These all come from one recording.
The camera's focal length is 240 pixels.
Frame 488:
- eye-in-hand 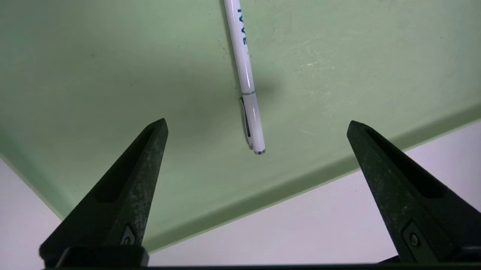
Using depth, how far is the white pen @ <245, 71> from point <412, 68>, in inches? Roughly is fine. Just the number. 5
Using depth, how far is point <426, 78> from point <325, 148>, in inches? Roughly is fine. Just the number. 4
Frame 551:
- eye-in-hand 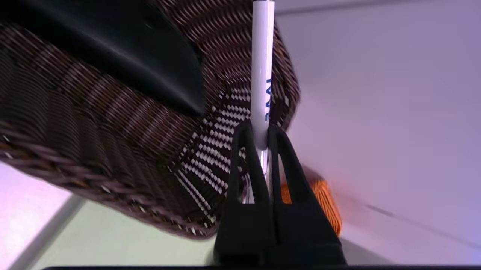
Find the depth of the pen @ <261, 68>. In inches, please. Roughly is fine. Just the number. 4
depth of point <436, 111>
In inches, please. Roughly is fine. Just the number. 9
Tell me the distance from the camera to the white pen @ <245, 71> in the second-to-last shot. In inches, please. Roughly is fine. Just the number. 6
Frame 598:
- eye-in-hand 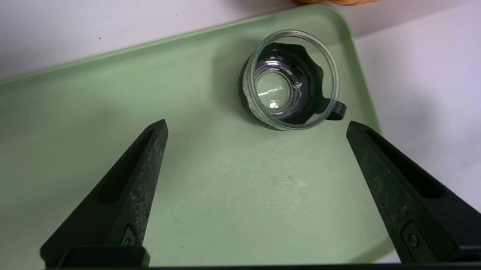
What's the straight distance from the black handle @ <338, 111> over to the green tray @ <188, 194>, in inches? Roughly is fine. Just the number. 6
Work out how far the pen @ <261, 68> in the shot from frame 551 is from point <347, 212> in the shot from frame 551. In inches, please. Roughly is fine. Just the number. 22
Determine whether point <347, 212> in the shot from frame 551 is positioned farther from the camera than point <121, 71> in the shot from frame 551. yes
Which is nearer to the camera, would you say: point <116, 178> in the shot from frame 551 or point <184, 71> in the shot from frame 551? point <116, 178> in the shot from frame 551
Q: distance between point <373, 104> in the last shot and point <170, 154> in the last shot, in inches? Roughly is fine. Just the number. 8
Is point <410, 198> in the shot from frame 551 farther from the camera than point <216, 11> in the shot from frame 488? yes
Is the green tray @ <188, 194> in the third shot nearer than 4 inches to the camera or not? no
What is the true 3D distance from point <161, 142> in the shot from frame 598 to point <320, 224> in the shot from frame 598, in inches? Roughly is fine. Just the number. 8
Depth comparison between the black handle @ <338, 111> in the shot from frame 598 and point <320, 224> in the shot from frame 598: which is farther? point <320, 224> in the shot from frame 598
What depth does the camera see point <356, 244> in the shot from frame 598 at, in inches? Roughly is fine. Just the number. 10
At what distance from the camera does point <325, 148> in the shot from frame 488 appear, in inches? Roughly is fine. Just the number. 8
